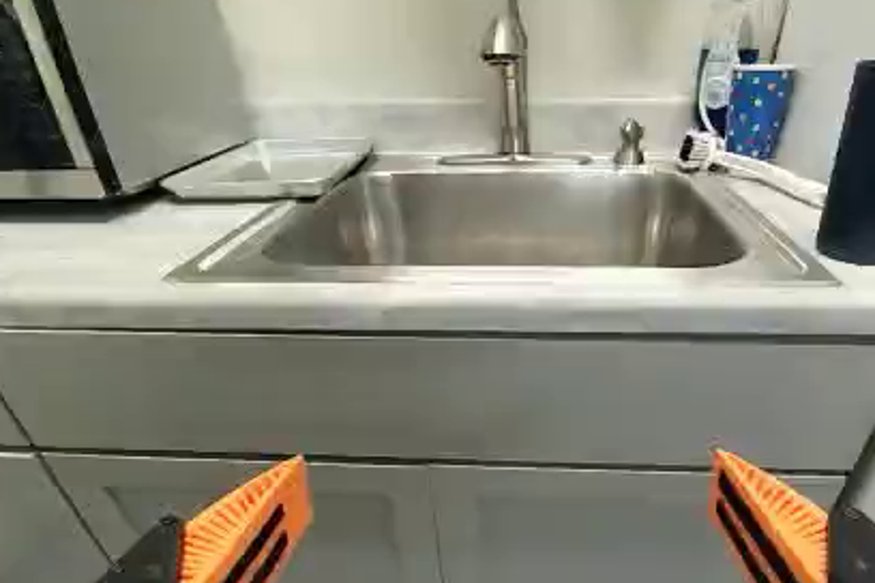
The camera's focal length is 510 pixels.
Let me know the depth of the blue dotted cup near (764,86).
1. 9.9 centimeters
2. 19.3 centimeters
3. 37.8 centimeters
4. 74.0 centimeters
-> 4. 74.0 centimeters
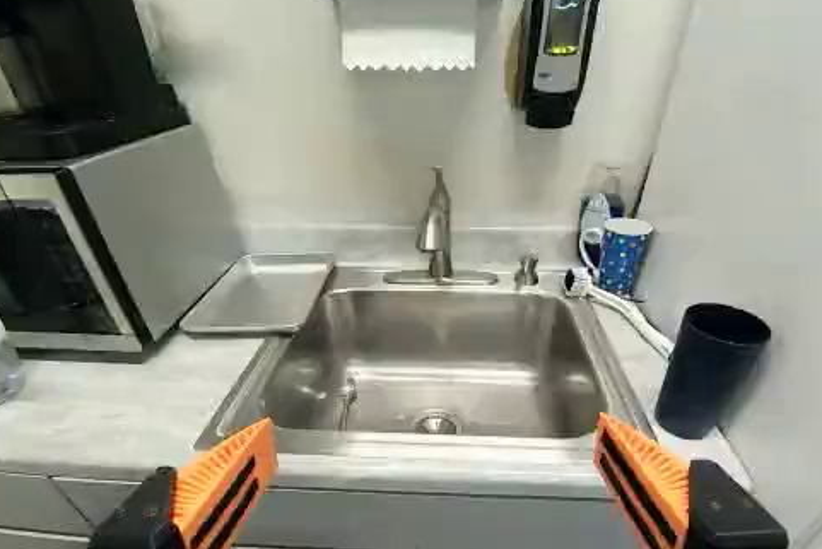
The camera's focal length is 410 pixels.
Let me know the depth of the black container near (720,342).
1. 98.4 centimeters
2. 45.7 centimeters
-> 2. 45.7 centimeters
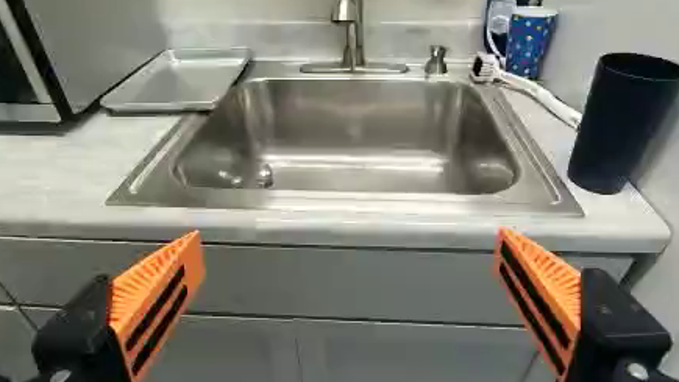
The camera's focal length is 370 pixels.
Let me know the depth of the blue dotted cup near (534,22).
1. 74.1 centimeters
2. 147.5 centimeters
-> 1. 74.1 centimeters
